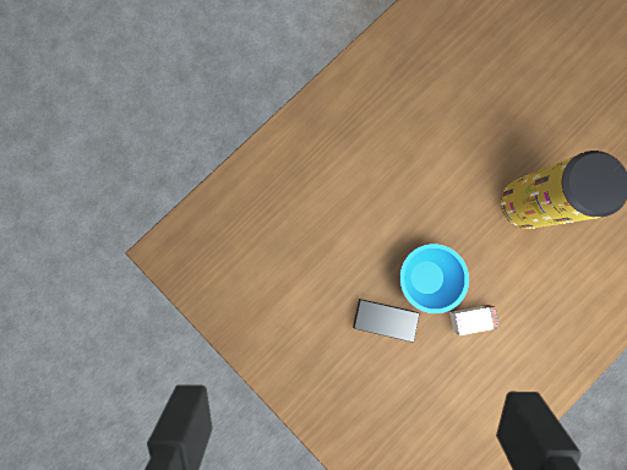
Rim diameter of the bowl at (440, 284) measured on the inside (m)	0.072 metres
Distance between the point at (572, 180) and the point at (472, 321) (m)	0.189 metres
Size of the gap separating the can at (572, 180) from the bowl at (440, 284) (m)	0.088 metres
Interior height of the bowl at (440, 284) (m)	0.028 metres
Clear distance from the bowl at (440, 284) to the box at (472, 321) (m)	0.016 metres
